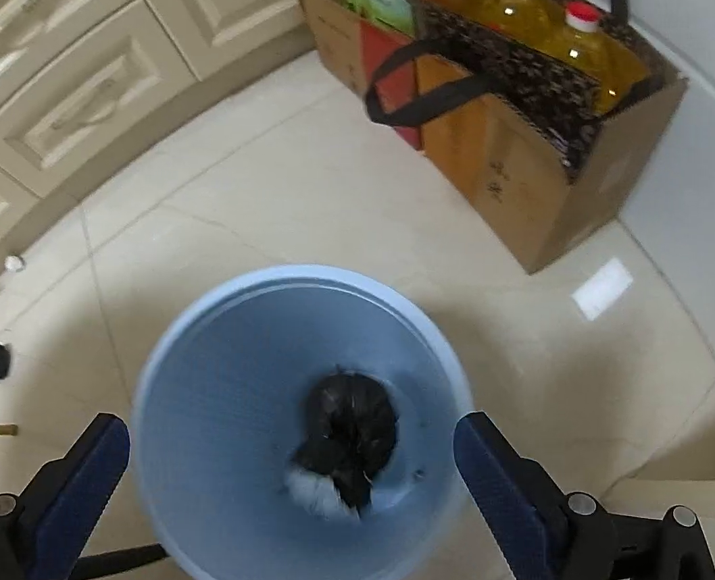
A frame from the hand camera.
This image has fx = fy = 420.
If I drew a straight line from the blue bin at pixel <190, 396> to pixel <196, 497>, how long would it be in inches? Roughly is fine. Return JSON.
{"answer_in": 3}
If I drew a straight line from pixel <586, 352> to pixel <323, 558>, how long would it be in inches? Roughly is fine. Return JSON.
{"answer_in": 16}
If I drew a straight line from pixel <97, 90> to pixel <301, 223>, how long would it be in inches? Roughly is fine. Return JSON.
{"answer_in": 17}
